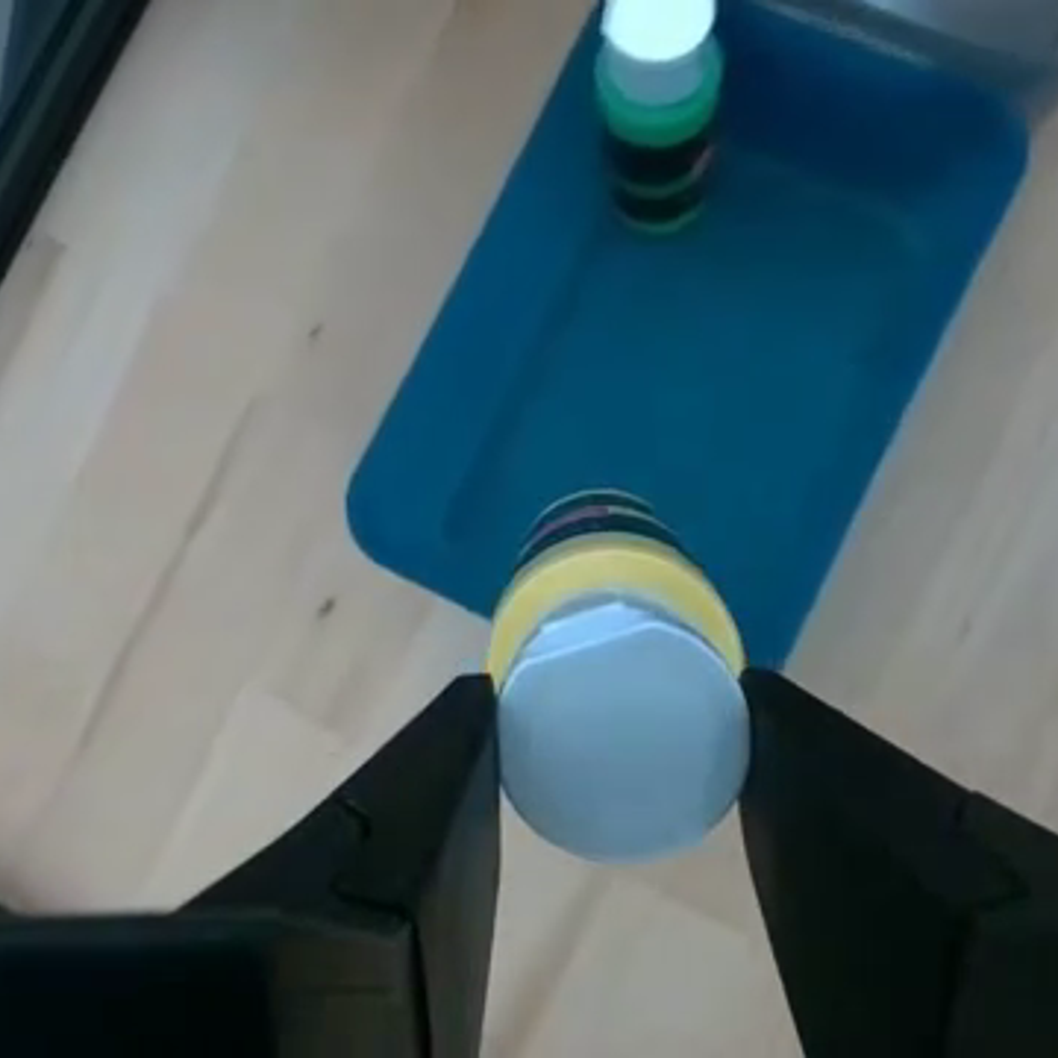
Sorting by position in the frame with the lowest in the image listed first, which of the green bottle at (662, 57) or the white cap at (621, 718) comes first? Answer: the white cap
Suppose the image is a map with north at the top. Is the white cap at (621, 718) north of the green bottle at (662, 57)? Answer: no
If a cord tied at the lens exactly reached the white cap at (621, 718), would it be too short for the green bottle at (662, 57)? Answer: yes
